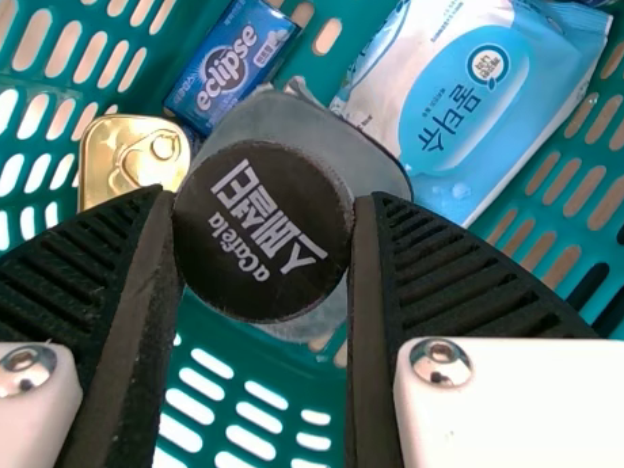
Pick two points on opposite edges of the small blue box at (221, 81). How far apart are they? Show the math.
Real size: about 7.4 cm
Edges: (192, 126), (272, 7)
Apparent size = sqrt((272 - 192)^2 + (126 - 7)^2) = 143 px
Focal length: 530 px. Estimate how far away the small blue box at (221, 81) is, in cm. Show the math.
Depth = focal length * real size / apparent size = 530 * 7.4 / 143 = 27.4 cm
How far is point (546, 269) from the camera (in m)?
0.215
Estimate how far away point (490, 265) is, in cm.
9.6
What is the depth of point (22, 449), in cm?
5.7
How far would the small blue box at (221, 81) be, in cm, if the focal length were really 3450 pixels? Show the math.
Depth = focal length * real size / apparent size = 3450 * 7.4 / 143 = 178.5 cm
